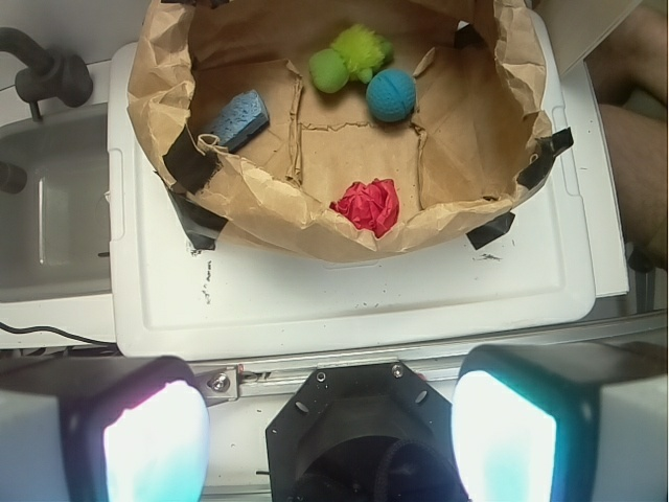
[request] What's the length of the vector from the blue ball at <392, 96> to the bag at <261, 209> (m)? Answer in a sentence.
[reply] The distance from the blue ball at <392, 96> to the bag at <261, 209> is 0.161 m.
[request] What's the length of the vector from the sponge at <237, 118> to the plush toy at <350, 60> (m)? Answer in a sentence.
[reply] The distance from the sponge at <237, 118> to the plush toy at <350, 60> is 0.103 m.
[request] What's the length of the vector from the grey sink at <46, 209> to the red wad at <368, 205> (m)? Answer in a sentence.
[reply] The distance from the grey sink at <46, 209> to the red wad at <368, 205> is 0.326 m.
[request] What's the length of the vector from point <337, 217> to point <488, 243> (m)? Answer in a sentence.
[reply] The distance from point <337, 217> to point <488, 243> is 0.181 m.
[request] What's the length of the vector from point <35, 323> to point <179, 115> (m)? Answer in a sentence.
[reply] The distance from point <35, 323> to point <179, 115> is 0.278 m.
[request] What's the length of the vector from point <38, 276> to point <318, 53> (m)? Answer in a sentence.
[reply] The distance from point <38, 276> to point <318, 53> is 0.339 m.
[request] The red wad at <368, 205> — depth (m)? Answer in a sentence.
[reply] The distance from the camera to the red wad at <368, 205> is 0.252 m.
